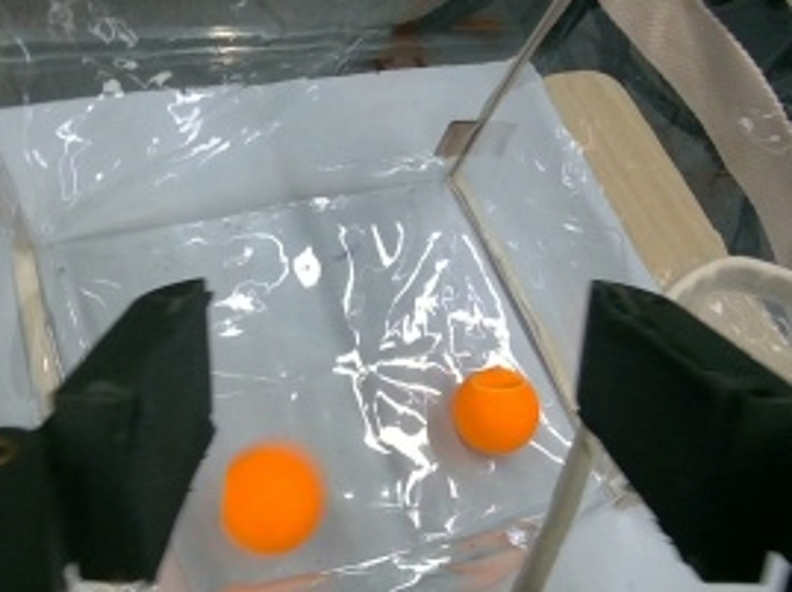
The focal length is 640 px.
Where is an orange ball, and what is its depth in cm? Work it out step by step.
Location: (499, 399)
Endpoints: (486, 369), (506, 452)
Size in pixels = sqrt((506 - 486)^2 + (452 - 369)^2) = 85 px
Real size: about 3.9 cm
Distance from the camera = focal length * real size / size in pixels = 640 * 3.9 / 85 = 29.4 cm
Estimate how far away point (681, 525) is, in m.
0.077
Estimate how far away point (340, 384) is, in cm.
31.0
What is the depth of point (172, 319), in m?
0.088
